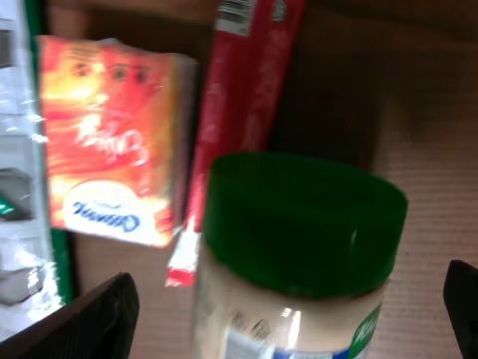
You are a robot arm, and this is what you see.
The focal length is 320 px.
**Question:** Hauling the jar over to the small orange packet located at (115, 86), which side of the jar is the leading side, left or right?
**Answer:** left

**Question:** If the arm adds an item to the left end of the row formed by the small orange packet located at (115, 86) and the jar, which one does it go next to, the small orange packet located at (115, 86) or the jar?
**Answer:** the small orange packet

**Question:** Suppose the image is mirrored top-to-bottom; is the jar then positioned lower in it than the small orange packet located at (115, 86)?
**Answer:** no

